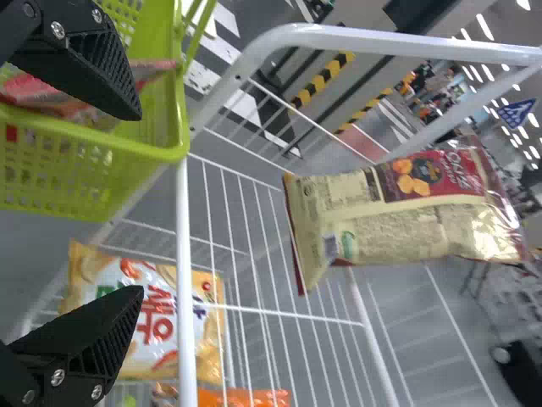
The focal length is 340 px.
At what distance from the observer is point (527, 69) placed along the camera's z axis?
0.352 meters

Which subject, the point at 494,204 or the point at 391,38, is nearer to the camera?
the point at 391,38

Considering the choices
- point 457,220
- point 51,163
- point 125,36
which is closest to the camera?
point 51,163

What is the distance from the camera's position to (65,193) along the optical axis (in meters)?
0.327

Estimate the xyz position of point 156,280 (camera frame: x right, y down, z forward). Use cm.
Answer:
(-17.4, 11.6, 48.8)

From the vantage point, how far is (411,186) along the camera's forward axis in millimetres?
364

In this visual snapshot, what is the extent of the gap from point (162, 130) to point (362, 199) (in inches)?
8.73

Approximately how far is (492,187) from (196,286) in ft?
1.438

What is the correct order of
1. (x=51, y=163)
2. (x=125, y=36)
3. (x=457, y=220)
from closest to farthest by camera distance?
(x=51, y=163)
(x=457, y=220)
(x=125, y=36)

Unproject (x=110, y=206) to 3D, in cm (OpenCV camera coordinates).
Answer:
(-17.6, 0.5, 35.6)

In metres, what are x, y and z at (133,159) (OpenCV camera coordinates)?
(-0.129, -0.038, 0.303)

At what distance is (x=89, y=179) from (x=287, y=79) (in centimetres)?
331.3

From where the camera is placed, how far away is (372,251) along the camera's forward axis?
34.6cm

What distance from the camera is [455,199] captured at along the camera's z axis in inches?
14.18

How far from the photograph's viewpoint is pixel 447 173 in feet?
1.224

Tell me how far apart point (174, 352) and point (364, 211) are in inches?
12.26

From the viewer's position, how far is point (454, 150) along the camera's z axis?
0.392 meters

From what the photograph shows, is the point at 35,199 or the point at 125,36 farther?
the point at 125,36

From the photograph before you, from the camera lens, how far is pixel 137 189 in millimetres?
337

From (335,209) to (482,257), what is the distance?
15.7 centimetres

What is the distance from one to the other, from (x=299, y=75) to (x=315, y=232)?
316.1cm

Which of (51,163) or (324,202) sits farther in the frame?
(324,202)

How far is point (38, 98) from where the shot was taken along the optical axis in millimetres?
243
